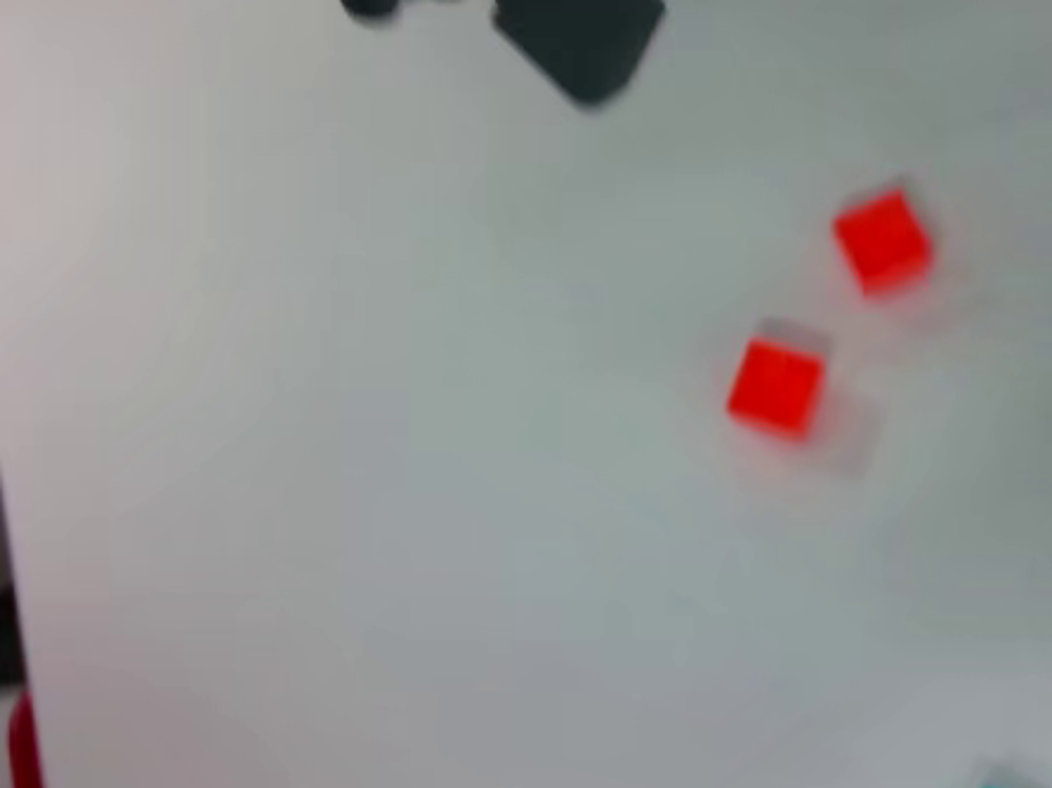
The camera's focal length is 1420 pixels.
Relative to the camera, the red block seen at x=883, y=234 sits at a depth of 0.29 meters.
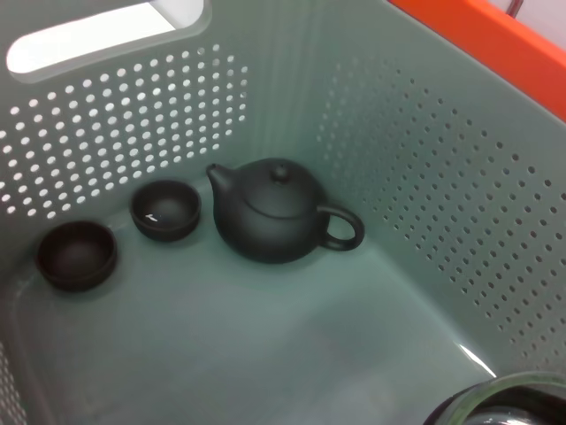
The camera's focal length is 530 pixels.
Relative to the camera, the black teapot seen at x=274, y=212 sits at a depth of 0.34 meters.
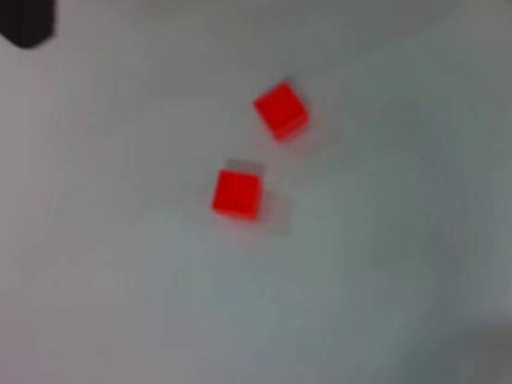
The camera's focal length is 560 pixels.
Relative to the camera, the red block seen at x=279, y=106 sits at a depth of 0.22 meters.
